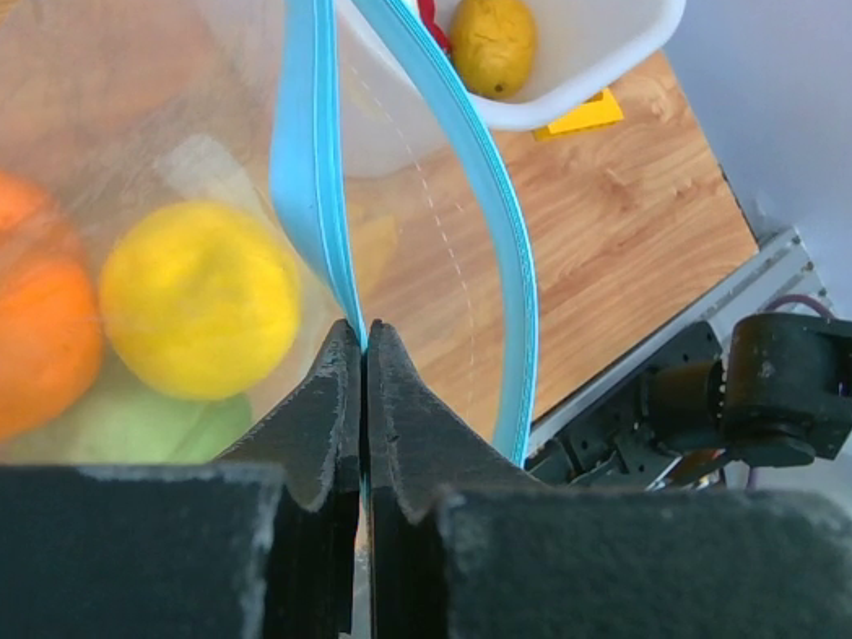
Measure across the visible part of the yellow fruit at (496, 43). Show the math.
Physical size ≈ 6.1 cm
Opposite edges: (451, 43), (537, 43)
Size in the image = 537 - 451 = 86 px
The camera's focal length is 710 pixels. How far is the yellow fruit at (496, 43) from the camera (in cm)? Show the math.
Distance from the camera = focal length · physical size / size in the image = 710 · 6.1 / 86 = 50.4 cm
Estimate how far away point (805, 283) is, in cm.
70.0
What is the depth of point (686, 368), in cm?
50.2
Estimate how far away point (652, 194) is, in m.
0.61
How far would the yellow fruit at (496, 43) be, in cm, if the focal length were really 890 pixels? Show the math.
Distance from the camera = focal length · physical size / size in the image = 890 · 6.1 / 86 = 63.1 cm
